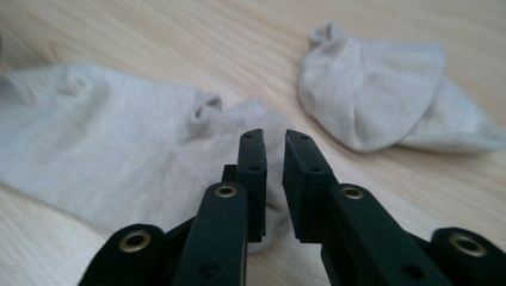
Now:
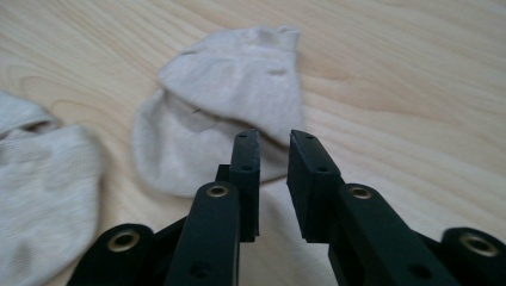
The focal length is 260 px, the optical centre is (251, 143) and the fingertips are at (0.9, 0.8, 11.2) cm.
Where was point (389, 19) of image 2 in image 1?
[437, 26]
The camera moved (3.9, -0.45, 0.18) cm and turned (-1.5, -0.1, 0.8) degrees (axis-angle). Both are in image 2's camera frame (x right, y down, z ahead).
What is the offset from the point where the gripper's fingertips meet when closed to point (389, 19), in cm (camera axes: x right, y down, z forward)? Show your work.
Same point in image 1: (437, 26)
Lens distortion: small
Without the rotation = (437, 26) rotated by (1.5, 0.1, -0.8) degrees = (438, 15)
Parallax in x = 438 - 389 = 49 px
Pixels from centre = 438 - 251 = 187 px
Depth = (focal length * move right - pixels from centre * move ahead) / parallax = (260 * 3.9 - 187 * 0.18) / 49 = (1014 - 33.66) / 49 = 980.34 / 49 = 20.0 cm
Right of the camera ~ 10.8 cm
Down from the camera ~ -9.6 cm
Offset = (right, down, depth) - fingertips = (10.8, -9.6, 20.0) - (0.9, 0.8, 11.2) = (9.9, -10.4, 8.8) cm
Between the fingers? no
